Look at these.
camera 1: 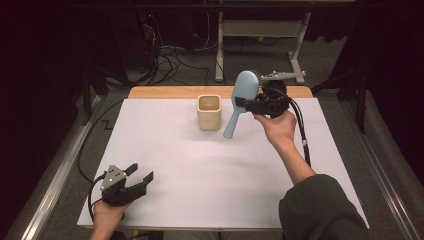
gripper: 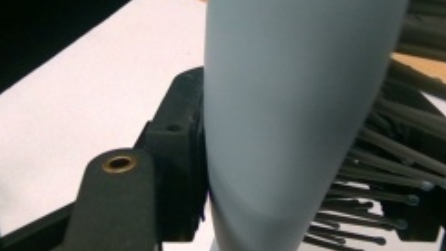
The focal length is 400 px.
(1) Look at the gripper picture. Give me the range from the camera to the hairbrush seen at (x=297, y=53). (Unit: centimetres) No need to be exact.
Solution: Close to 5 centimetres.
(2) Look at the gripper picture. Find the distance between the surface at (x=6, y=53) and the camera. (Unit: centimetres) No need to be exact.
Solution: That's 109 centimetres.
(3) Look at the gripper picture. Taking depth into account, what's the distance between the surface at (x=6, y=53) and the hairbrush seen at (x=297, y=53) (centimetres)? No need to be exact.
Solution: Close to 121 centimetres.
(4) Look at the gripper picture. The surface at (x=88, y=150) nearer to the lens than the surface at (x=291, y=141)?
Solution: No.
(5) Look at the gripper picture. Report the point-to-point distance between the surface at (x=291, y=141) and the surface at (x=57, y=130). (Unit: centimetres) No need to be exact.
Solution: approx 43 centimetres
